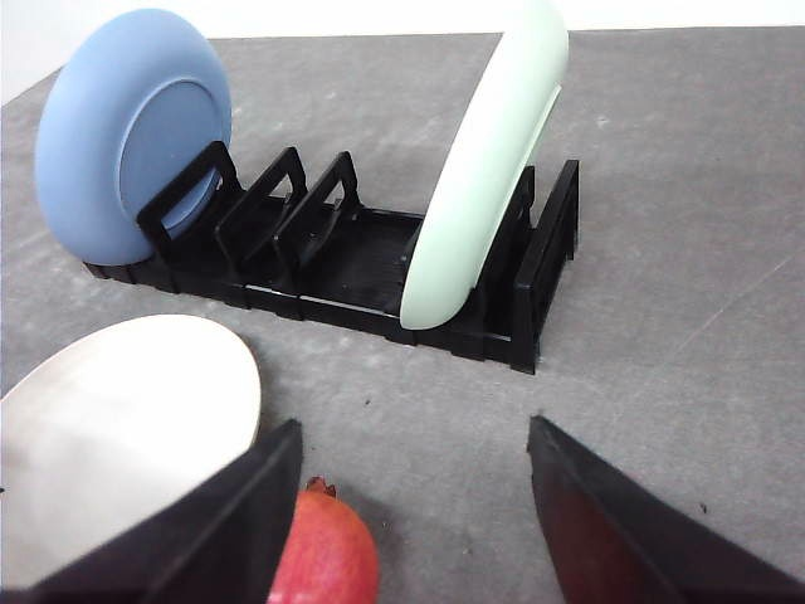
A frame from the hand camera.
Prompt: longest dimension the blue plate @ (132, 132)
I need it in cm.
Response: 18.0

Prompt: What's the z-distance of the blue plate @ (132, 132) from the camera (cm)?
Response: 38.8

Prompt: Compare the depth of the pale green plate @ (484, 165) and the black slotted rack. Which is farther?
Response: black slotted rack

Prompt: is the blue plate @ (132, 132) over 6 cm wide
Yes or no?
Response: yes

